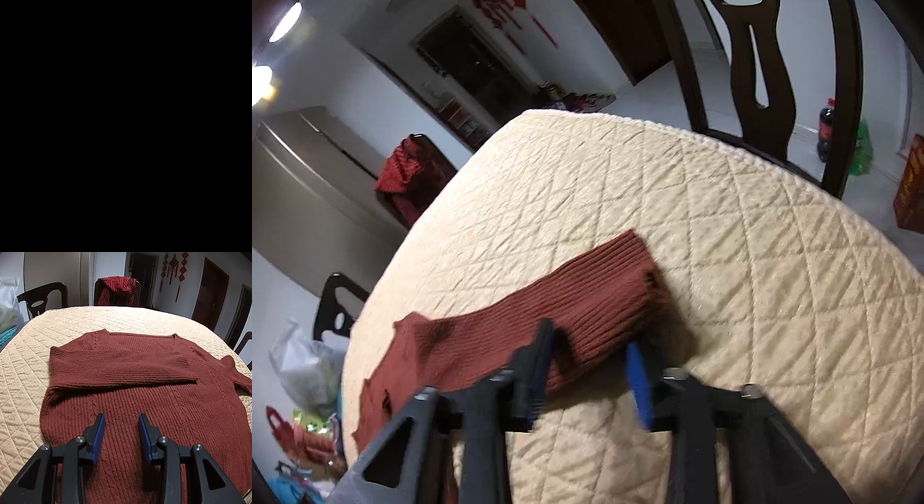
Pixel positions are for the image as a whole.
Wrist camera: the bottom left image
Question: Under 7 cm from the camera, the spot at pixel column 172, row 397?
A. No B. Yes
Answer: A

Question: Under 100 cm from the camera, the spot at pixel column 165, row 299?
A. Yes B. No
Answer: B

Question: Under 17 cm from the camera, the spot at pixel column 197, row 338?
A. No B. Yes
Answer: A

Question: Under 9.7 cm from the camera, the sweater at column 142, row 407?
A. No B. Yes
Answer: A

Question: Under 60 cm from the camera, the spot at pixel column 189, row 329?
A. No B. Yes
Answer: B

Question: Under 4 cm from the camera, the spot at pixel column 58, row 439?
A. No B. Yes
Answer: A

